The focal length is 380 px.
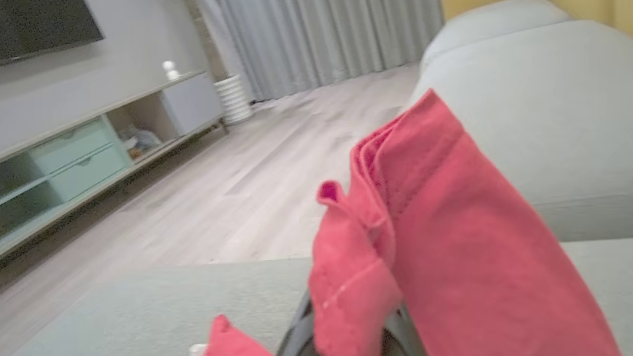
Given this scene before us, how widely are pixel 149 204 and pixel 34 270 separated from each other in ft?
1.919

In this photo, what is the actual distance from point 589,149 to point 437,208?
1.450ft

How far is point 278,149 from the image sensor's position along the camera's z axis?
2.246m

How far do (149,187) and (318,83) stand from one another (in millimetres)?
1969

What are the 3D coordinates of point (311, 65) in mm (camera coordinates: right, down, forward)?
(-32, -1035, 3742)

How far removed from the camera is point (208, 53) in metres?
3.308

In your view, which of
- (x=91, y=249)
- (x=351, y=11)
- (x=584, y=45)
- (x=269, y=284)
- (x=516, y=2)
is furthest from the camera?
(x=351, y=11)

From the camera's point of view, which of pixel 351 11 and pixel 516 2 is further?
pixel 351 11

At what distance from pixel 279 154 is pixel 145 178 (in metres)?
1.078

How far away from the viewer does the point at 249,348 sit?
0.236 m

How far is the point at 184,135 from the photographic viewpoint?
268.6 centimetres

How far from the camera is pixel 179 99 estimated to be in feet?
8.839

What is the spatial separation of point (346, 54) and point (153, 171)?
1.943 metres

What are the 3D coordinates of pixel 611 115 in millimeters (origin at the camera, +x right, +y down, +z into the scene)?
(387, -84, 480)

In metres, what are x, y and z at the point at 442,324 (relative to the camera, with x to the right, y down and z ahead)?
(0.035, 0.040, 0.099)

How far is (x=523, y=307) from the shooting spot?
9.8cm

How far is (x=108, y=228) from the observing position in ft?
6.452

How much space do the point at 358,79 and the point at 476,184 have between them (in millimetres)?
3464

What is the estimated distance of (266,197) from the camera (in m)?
1.631

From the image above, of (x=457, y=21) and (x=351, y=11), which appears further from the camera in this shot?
(x=351, y=11)

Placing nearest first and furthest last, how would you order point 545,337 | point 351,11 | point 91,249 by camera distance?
1. point 545,337
2. point 91,249
3. point 351,11

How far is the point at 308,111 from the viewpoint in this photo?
296.1 cm

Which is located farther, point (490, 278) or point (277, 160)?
point (277, 160)
